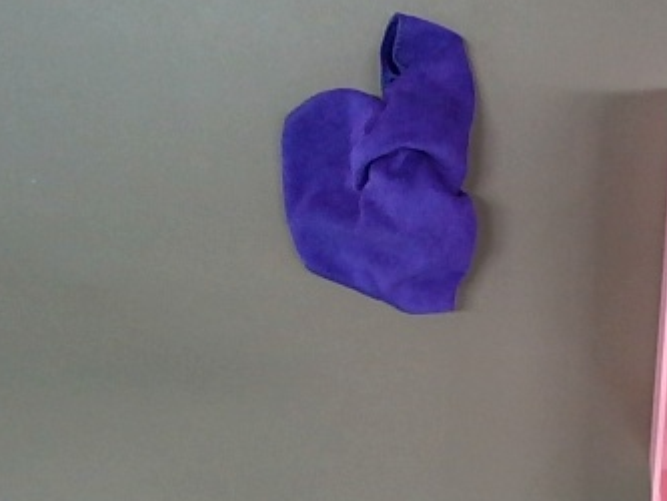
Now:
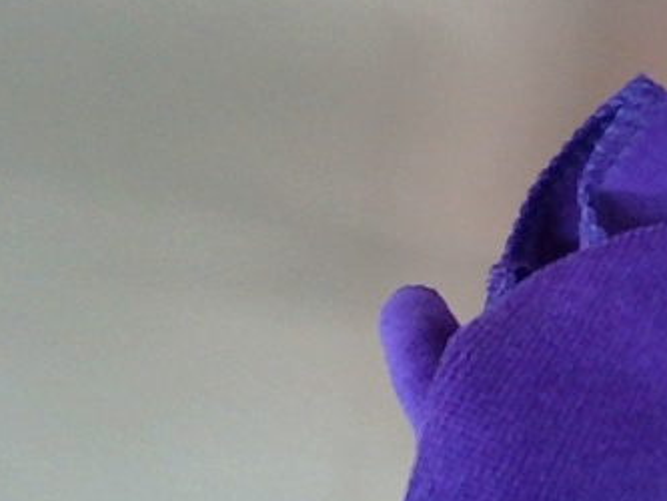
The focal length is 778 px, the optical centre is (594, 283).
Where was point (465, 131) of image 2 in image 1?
[520, 228]
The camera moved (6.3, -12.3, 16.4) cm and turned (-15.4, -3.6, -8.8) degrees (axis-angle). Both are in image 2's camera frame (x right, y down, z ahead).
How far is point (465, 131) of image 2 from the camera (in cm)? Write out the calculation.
Same point in image 1: (520, 228)
Lens distortion: small
Corrected for the turn = (520, 228) rotated by (15.4, 3.6, 8.8) degrees = (593, 2)
Shift in y = 2 - 131 = -129 px
Pixels from centre = 2 - 283 = -281 px
Depth = (focal length * move down - pixels from centre * move ahead) / shift = (778 * (-12.3) - (-281) * 16.4) / (-129) = (-9569.4 - (-4608.4)) / (-129) = -4961 / (-129) = 38.5 cm
